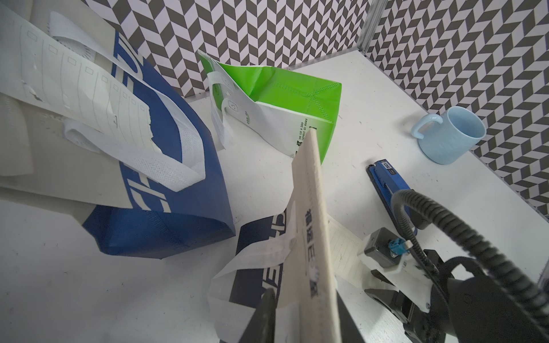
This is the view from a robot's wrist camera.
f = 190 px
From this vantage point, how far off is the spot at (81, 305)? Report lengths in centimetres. 25.3 cm
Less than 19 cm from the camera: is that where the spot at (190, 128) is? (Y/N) N
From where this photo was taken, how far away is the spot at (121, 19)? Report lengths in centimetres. 30.6 cm
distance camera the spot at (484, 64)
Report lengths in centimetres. 46.5 cm
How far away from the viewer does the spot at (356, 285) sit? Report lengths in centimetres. 31.3 cm
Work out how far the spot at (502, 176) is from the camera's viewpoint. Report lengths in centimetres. 52.7 cm
